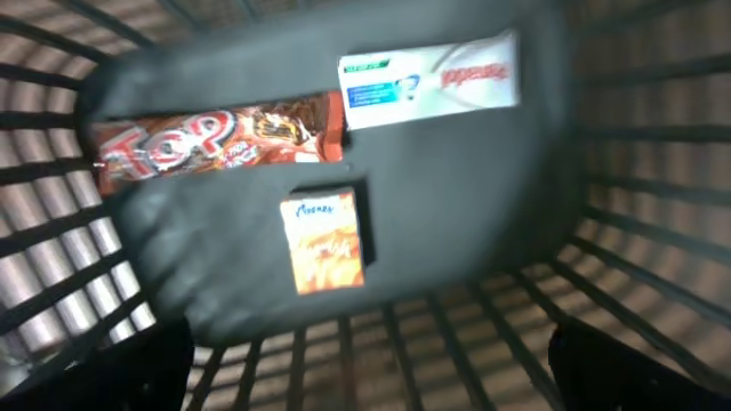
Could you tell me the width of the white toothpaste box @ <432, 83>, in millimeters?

About 47mm, judging by the image.

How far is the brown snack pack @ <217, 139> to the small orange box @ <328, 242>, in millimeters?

It's about 106mm.

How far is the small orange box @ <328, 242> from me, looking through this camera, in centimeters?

Roughly 27.1cm.

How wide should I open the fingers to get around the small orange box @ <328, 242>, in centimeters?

5.1cm wide.

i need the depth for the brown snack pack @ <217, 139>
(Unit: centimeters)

The brown snack pack @ <217, 139> sits about 25.9cm away.

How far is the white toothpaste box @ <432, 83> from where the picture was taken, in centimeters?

About 25.1cm.

